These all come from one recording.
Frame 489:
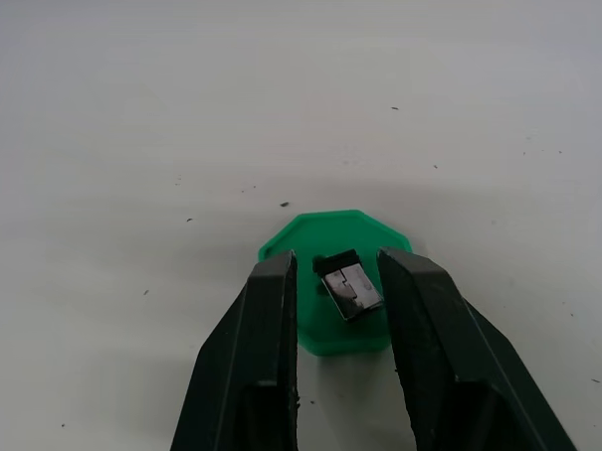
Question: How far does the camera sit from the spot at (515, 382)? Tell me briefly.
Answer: 0.061 m from the camera.

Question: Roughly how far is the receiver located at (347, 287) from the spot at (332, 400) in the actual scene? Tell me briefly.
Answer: The distance is about 0.029 m.

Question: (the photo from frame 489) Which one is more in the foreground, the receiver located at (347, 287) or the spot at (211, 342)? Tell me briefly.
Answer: The spot at (211, 342) is closer.

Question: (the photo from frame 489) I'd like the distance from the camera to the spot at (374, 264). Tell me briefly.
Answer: Close to 0.114 m.

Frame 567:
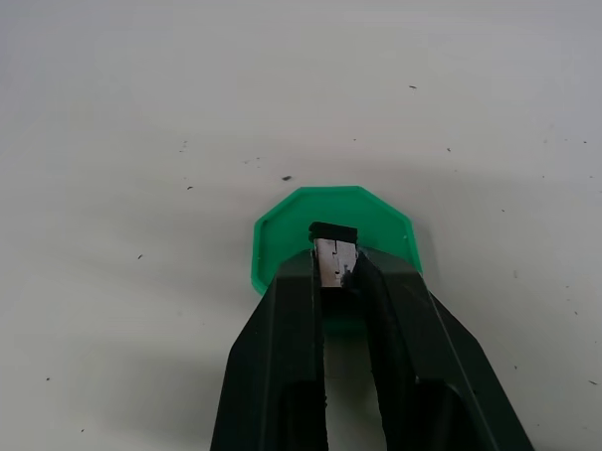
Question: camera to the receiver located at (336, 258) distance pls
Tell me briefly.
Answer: Approximately 0.097 m.

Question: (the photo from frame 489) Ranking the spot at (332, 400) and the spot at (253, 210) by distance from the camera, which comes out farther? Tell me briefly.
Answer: The spot at (253, 210) sits farther back.

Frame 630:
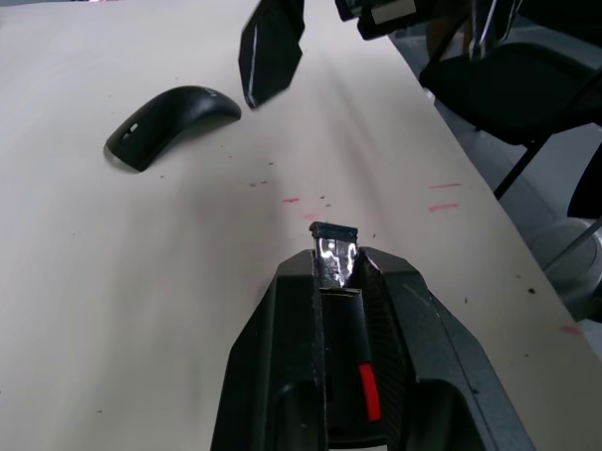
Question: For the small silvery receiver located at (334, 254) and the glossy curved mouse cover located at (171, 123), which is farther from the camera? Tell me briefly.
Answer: The glossy curved mouse cover is further.

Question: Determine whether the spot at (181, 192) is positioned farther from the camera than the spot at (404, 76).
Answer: Nope.

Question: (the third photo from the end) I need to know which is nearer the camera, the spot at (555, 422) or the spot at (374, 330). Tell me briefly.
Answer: The spot at (555, 422).

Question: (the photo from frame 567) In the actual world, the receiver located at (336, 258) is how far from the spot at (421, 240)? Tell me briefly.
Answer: Close to 0.032 m.

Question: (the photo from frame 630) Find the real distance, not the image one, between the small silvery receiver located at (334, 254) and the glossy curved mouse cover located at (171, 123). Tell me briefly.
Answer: roughly 0.247 m

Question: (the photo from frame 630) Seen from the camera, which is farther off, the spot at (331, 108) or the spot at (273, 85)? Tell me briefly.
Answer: It would be the spot at (331, 108).

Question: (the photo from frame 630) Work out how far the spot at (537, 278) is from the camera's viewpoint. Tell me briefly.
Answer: It's 0.213 m away.

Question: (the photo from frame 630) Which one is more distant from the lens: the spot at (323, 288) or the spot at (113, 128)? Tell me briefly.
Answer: Looks like the spot at (113, 128).

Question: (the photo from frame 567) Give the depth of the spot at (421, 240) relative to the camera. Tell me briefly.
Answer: About 0.114 m.

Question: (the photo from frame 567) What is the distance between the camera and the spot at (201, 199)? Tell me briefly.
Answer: It's 0.129 m away.

